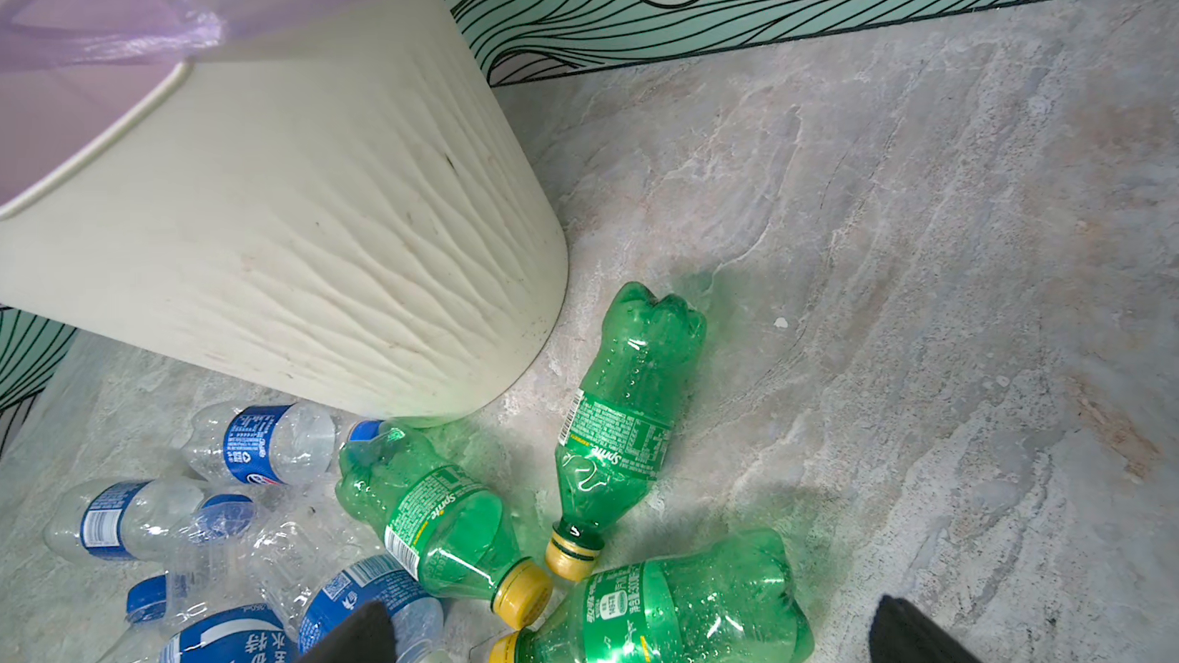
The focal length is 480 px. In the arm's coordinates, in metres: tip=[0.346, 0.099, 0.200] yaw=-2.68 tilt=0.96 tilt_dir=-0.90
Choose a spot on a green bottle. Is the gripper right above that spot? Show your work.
Green bottle: at (670, 628)
Where the gripper would land: (713, 615)
Gap right in the image ≈ -0.019 m
Gap up in the image ≈ -0.005 m
Image right, in the arm's axes = (cos(yaw), sin(yaw)) = (cos(-2.68), sin(-2.68)) = (-0.895, -0.445)
Image up, in the arm's axes = (-sin(yaw), cos(yaw)) = (0.445, -0.895)
Move = gap right × image right + gap up × image up = -0.019 × (-0.895, -0.445) + (-0.005) × (0.445, -0.895) = (0.015, 0.013) m
New position = tip + move = (0.346, 0.099) + (0.015, 0.013) = (0.361, 0.112) m
Length of the move = √(0.015² + 0.013²) = 0.01985 m
Lined up (within 0.02 m)? 0.01985 < 0.02, so yes
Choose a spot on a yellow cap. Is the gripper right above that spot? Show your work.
Yellow cap: at (527, 586)
Where the gripper would land: (713, 615)
Gap right in the image ≈ -0.100 m
Gap up in the image ≈ 0.013 m
Image right, in the arm's axes = (cos(yaw), sin(yaw)) = (cos(-2.68), sin(-2.68)) = (-0.895, -0.445)
Image up, in the arm's axes = (-sin(yaw), cos(yaw)) = (0.445, -0.895)
Move = gap right × image right + gap up × image up = -0.100 × (-0.895, -0.445) + 0.013 × (0.445, -0.895) = (0.095, 0.033) m
New position = tip + move = (0.346, 0.099) + (0.095, 0.033) = (0.441, 0.132) m
Length of the move = √(0.095² + 0.033²) = 0.101 m
Lined up (within 0.02 m)? 0.101 ≥ 0.02, so no
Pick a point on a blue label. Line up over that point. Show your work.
Blue label: at (250, 428)
Where the gripper would land: (713, 615)
Gap right in the image ≈ -0.324 m
Gap up in the image ≈ 0.112 m
Image right, in the arm's axes = (cos(yaw), sin(yaw)) = (cos(-2.68), sin(-2.68)) = (-0.895, -0.445)
Image up, in the arm's axes = (-sin(yaw), cos(yaw)) = (0.445, -0.895)
Move = gap right × image right + gap up × image up = -0.324 × (-0.895, -0.445) + 0.112 × (0.445, -0.895) = (0.340, 0.044) m
New position = tip + move = (0.346, 0.099) + (0.340, 0.044) = (0.686, 0.143) m
Length of the move = √(0.340² + 0.044²) = 0.343 m
Lined up to begin with (within 0.02 m)? 0.343 ≥ 0.02, so no
